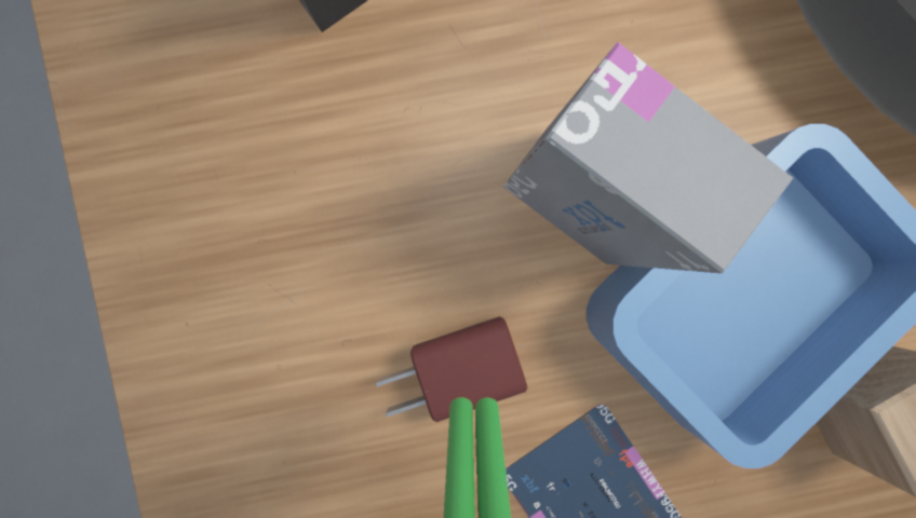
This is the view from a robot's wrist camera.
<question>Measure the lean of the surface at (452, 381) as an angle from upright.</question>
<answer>Approx. 90°</answer>
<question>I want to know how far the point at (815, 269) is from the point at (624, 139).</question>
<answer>Approx. 5.3 inches</answer>
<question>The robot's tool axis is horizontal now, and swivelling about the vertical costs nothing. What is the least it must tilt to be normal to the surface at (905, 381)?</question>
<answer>Approx. 1°</answer>
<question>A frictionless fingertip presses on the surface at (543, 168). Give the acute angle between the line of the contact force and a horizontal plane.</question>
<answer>Approx. 0°</answer>
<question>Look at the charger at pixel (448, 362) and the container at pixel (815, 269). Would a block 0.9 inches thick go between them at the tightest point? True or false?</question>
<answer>True</answer>
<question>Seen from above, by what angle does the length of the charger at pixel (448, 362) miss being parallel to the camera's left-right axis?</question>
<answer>Approx. 18°</answer>
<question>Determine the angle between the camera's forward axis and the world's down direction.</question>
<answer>Approx. 2°</answer>
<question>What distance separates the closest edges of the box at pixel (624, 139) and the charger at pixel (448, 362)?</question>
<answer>Approx. 1.7 inches</answer>
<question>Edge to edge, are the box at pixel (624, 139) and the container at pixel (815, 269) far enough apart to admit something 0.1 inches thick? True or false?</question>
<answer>True</answer>
